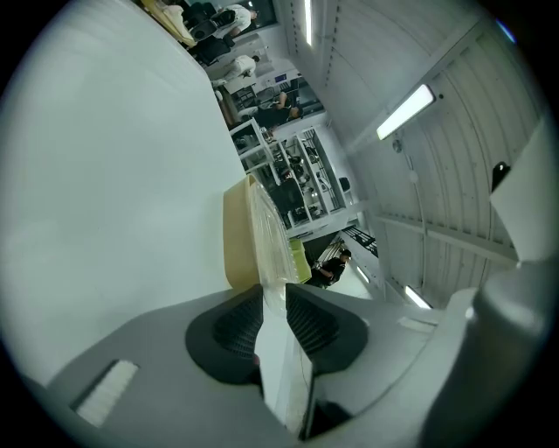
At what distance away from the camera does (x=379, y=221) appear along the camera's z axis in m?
3.004

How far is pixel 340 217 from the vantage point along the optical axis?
308.9 centimetres

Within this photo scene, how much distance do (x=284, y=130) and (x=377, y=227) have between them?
700.3cm

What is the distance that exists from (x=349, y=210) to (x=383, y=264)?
6.648 feet

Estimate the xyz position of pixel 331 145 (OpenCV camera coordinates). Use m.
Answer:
(3.114, -4.357, 6.603)

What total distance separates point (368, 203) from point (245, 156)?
10.181ft

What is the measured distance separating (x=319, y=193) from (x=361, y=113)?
204.9cm

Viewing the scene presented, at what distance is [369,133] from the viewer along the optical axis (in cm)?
204.1

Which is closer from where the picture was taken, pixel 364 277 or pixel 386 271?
pixel 386 271

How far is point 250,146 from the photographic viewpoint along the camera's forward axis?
278.8 centimetres

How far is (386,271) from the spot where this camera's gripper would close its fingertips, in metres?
4.763

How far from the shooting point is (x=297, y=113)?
1942 millimetres

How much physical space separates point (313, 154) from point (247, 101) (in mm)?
3981

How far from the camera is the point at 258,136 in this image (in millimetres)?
1778

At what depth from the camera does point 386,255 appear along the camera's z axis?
3101 millimetres

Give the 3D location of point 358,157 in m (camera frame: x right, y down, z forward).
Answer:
(2.107, -1.651, 2.888)

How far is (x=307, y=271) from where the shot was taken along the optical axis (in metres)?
2.289

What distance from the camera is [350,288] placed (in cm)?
459.8

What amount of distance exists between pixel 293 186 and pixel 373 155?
2.132 metres

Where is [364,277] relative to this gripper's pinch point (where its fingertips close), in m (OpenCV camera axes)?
(3.604, 2.261, 4.488)

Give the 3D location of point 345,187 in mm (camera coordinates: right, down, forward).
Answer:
(1514, -755, 2672)
